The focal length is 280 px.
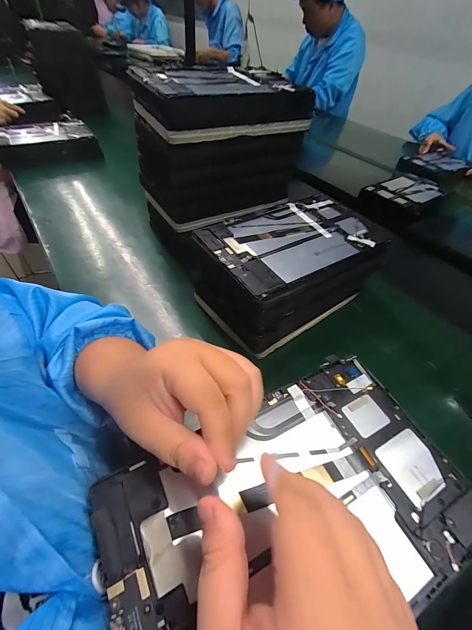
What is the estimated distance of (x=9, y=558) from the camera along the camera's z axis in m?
0.151

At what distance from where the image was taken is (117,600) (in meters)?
0.154

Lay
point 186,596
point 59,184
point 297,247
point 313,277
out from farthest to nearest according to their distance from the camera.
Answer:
point 59,184 → point 297,247 → point 313,277 → point 186,596

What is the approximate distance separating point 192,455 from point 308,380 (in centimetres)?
13.4

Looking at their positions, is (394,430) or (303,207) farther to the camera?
(303,207)

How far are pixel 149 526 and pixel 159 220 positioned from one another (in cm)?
48.2

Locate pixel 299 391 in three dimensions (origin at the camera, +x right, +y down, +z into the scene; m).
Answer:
(0.054, 0.066, 0.242)

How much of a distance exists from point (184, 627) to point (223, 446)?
9.6 cm

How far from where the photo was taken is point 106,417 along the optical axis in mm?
263

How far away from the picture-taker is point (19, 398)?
0.719 ft

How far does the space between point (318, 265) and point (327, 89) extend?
1720 millimetres

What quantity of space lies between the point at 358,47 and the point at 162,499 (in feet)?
6.775

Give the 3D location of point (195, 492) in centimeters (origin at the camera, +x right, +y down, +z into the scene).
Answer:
(-2.7, 11.9, 19.1)

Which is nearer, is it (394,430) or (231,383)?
(231,383)

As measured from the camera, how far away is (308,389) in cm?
24.4

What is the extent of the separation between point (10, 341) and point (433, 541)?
0.320 metres

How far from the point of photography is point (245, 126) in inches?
16.45

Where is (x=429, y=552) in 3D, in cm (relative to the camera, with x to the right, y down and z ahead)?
(12.2, 14.9, 17.8)

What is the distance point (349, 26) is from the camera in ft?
4.722

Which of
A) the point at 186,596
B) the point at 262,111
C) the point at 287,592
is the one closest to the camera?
the point at 287,592

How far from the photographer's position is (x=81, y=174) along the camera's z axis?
2.570 ft

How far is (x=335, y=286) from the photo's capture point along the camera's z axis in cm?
38.6

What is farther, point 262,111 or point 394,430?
point 262,111
